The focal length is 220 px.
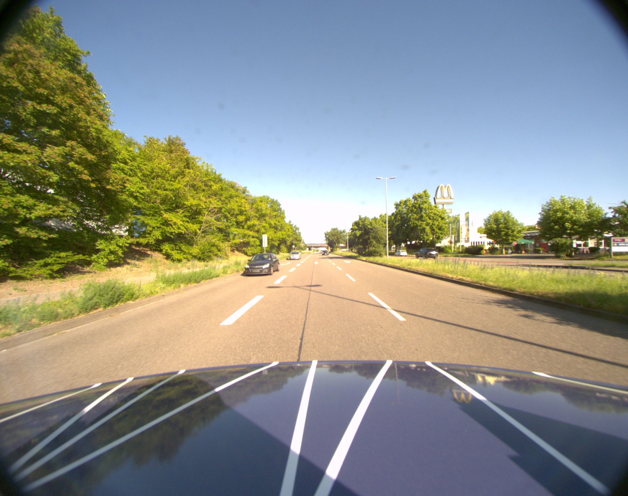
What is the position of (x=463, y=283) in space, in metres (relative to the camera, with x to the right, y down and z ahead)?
(5.88, 1.31, 8.75)

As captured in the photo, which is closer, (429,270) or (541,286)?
(541,286)

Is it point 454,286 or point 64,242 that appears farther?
point 64,242

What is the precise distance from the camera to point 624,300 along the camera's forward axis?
15.9 feet

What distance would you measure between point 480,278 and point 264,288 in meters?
9.02

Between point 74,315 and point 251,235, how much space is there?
1248 inches

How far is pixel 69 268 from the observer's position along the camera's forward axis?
10.3 m

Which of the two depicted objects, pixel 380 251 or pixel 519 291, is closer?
pixel 519 291

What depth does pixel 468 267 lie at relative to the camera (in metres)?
11.6

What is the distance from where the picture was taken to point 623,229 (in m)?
24.9

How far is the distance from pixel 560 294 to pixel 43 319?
1214cm

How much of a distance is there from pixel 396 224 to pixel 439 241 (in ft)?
47.5

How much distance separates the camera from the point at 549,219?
2940 cm

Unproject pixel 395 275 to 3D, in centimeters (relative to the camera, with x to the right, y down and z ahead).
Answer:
(455, 145, 1251)

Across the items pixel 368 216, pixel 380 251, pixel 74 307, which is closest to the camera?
pixel 74 307

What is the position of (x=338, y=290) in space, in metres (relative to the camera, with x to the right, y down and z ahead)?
(0.94, 1.60, 8.80)

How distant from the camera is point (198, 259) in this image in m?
20.6

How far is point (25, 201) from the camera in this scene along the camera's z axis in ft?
24.5

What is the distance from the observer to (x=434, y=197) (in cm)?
6447

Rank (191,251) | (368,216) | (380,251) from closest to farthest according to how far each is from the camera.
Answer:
(191,251) → (380,251) → (368,216)

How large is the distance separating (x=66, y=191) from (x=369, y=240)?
2991cm

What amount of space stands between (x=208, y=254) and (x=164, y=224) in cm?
467

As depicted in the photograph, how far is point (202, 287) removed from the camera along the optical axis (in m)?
10.4
